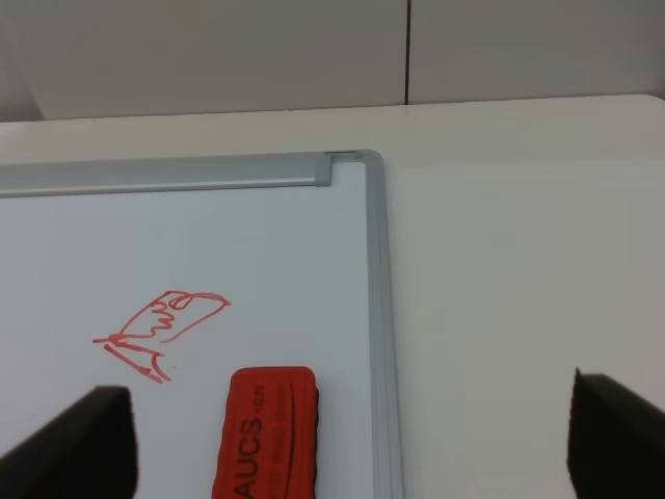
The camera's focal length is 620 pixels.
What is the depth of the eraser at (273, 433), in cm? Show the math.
True size ≈ 5.8 cm
Opposite edges: (222, 432), (316, 434)
Size in the image = sqrt((316 - 222)^2 + (434 - 432)^2) = 94 px
Depth = focal length * true size / size in the image = 620 * 5.8 / 94 = 38.3 cm
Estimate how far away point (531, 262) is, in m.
0.506
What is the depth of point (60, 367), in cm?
46.2
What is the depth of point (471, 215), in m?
0.555
